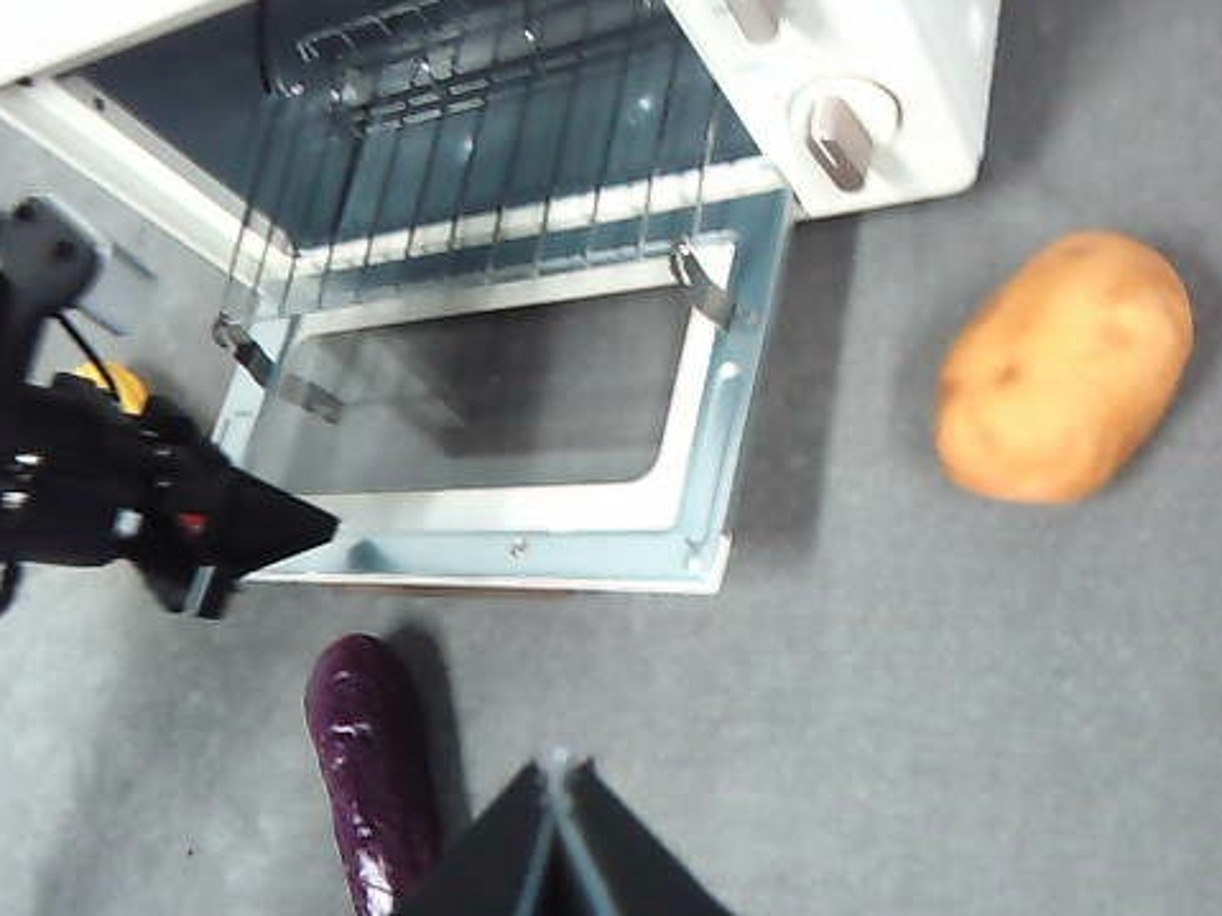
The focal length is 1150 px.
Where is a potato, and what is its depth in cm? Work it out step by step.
Location: (1065, 366)
Edge pixels: (987, 305), (1142, 442)
Span in the image = √((1142 - 987)² + (442 - 305)²) = 207 px
Physical span ≈ 6.3 cm
Distance from the camera = focal length × physical span / span in the image = 1150 × 6.3 / 207 = 35.0 cm
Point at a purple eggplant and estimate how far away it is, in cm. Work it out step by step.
Location: (368, 728)
Edge pixels: (328, 788), (427, 763)
Span in the image = √((427 - 328)² + (788 - 763)²) = 102 px
Physical span ≈ 4.1 cm
Distance from the camera = focal length × physical span / span in the image = 1150 × 4.1 / 102 = 46.2 cm
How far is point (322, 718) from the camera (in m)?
0.471
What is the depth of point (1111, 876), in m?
0.342
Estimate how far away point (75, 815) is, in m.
0.595
